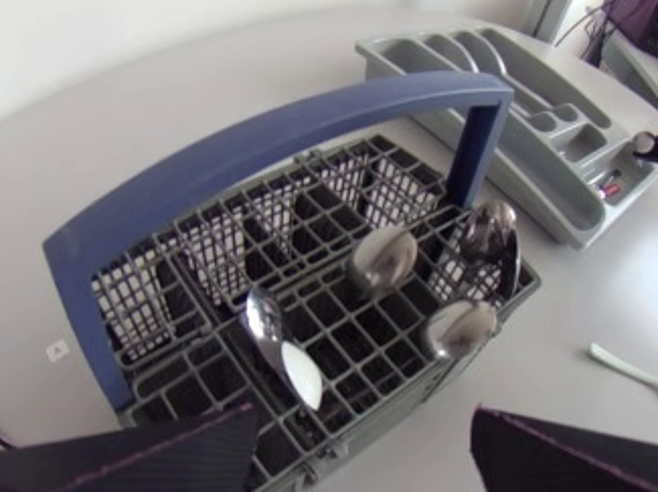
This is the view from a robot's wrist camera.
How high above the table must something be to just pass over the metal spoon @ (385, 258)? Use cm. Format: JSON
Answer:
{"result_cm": 14.7}
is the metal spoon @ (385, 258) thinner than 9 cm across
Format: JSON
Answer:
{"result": true}
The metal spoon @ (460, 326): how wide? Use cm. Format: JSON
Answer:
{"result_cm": 3.5}
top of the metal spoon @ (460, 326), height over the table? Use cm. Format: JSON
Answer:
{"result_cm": 13.8}
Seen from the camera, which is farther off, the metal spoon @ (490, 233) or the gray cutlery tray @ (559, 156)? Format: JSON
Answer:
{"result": "gray cutlery tray"}
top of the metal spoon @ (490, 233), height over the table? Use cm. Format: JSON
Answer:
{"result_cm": 15.0}
